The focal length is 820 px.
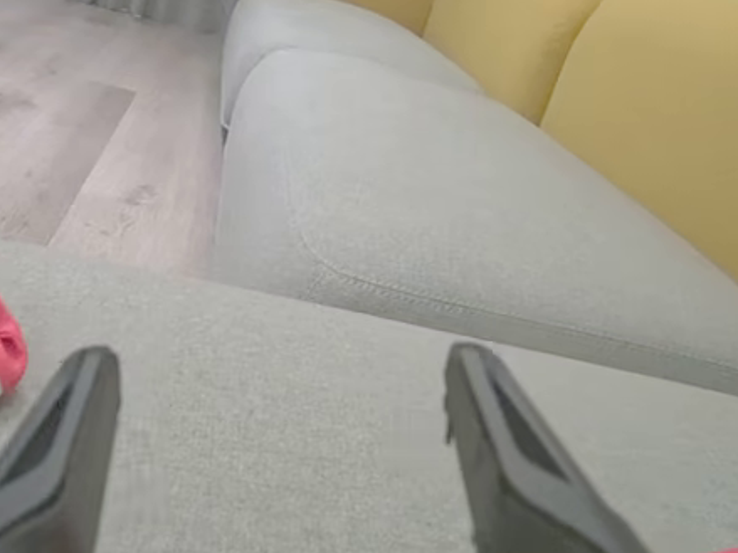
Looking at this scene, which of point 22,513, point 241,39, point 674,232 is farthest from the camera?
point 241,39

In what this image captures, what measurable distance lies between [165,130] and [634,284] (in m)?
1.543

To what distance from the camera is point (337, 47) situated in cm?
169.0

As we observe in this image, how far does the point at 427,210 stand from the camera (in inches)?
31.59

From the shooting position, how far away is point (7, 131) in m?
1.708

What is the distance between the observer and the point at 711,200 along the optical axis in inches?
44.78

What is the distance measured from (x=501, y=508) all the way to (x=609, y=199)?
107.7 centimetres

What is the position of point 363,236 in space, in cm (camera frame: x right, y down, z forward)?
(-0.5, -3.5, 72.5)

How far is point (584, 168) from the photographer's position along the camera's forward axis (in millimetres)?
1285

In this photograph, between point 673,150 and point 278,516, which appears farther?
point 673,150

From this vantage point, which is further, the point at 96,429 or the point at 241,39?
the point at 241,39

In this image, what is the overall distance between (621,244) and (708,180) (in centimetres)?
34.4

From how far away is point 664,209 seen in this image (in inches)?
48.60

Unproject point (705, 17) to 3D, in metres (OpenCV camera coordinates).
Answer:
(0.507, -0.393, 1.314)

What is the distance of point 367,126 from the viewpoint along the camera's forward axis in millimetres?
1056

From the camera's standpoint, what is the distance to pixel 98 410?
0.092 metres

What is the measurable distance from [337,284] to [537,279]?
0.188 metres

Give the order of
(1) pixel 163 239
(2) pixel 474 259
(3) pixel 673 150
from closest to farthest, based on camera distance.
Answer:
1. (2) pixel 474 259
2. (3) pixel 673 150
3. (1) pixel 163 239

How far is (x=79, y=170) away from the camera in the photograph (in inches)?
64.33

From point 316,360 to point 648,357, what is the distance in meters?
0.408

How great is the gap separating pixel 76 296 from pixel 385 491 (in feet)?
0.629

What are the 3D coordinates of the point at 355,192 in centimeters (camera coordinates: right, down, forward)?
(-1.4, -8.2, 81.5)

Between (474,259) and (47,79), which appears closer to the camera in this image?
(474,259)
